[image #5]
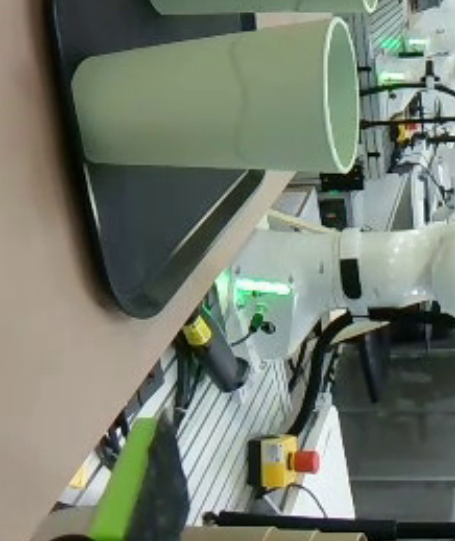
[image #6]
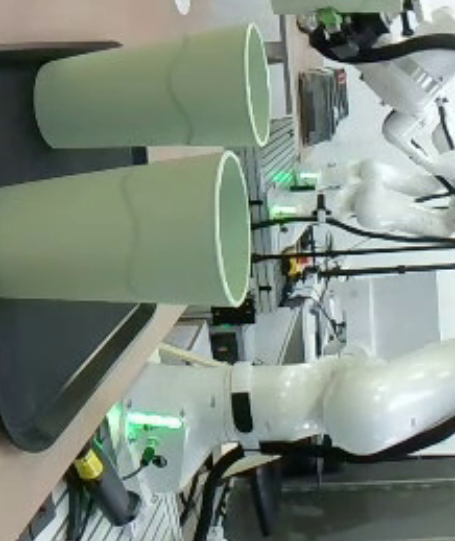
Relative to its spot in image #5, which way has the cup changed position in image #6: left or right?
left

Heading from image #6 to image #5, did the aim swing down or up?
down

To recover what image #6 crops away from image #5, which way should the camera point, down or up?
down

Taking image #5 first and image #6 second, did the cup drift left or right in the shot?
left

